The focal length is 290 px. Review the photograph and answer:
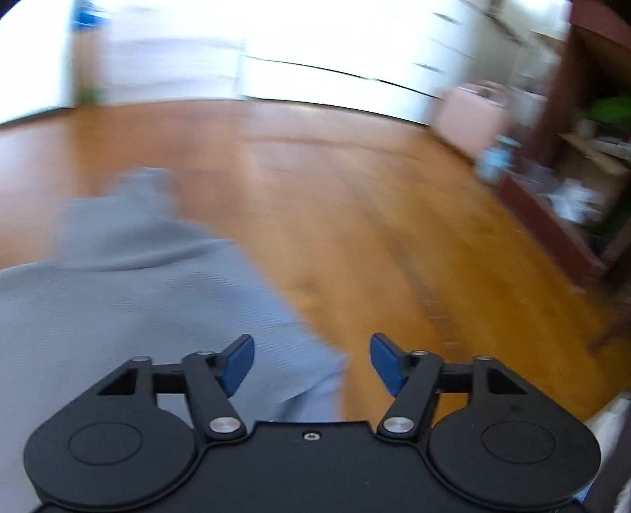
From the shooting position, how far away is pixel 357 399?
0.22 metres

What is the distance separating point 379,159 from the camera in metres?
0.59

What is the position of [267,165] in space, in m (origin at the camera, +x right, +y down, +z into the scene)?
(-0.066, -0.179, 0.463)

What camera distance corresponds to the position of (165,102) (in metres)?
0.67

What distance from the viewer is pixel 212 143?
49.5 cm

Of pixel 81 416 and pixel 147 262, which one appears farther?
pixel 147 262

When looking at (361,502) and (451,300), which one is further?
(451,300)

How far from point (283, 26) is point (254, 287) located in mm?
863

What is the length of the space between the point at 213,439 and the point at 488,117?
1057 millimetres

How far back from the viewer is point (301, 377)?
0.22m

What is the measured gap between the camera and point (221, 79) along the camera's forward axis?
0.73m

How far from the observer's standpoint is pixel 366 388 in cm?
23.0

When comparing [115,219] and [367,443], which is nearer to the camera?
[367,443]

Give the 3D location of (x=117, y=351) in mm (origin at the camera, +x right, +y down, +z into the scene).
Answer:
(-150, 62, 191)

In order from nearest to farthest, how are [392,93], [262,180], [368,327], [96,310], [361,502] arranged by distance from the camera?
1. [361,502]
2. [96,310]
3. [368,327]
4. [262,180]
5. [392,93]

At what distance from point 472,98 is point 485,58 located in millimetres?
364

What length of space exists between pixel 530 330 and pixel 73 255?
0.58m

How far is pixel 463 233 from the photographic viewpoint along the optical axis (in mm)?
454

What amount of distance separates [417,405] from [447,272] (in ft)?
1.13

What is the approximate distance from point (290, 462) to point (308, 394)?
177 mm

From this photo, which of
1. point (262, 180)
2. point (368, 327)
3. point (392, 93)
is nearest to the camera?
point (368, 327)

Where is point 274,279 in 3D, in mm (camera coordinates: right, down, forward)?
(-33, 6, 295)

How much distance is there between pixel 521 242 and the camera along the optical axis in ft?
1.69
